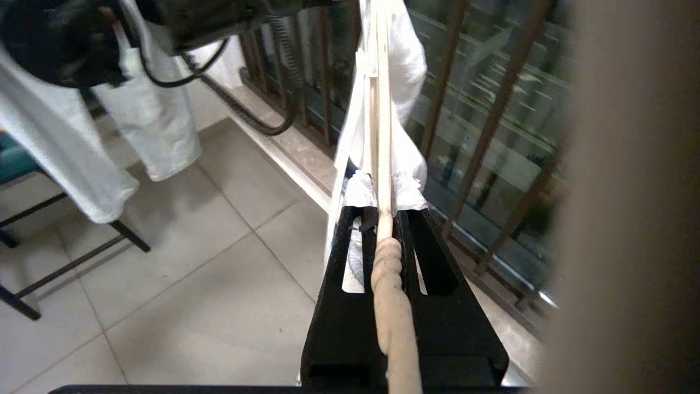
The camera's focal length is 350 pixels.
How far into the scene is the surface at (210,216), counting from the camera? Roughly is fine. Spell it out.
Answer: One thousand five hundred fifteen millimetres.
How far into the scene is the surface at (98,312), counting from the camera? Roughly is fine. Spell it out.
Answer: One thousand three hundred eighteen millimetres.
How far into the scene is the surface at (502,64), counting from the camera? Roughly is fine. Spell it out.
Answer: Six hundred three millimetres.
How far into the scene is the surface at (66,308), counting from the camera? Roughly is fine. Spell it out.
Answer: One thousand three hundred thirty-eight millimetres.
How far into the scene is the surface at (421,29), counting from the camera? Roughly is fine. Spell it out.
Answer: Six hundred ninety-seven millimetres.
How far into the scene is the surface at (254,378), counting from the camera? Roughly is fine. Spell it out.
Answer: One thousand one hundred thirty-nine millimetres.
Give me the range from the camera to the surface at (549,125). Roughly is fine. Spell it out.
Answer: Six hundred two millimetres.
